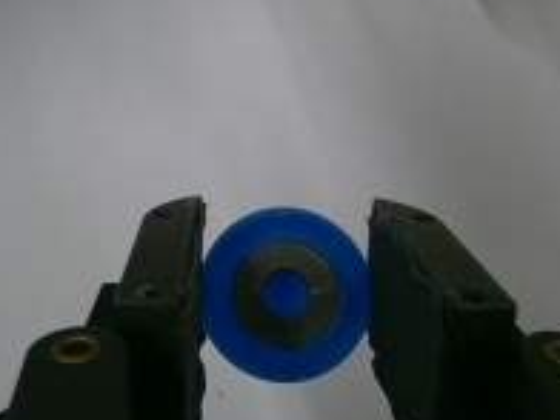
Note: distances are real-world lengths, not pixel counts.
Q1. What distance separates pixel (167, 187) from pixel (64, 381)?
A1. My estimate is 4.7 inches.

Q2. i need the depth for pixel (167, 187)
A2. Maybe 7.0 inches.

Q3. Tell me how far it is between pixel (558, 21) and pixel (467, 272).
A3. I get 6.2 inches.

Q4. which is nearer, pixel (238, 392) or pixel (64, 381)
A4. Pixel (64, 381) is the nearer one.

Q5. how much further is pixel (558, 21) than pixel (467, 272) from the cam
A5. About 5.0 inches.

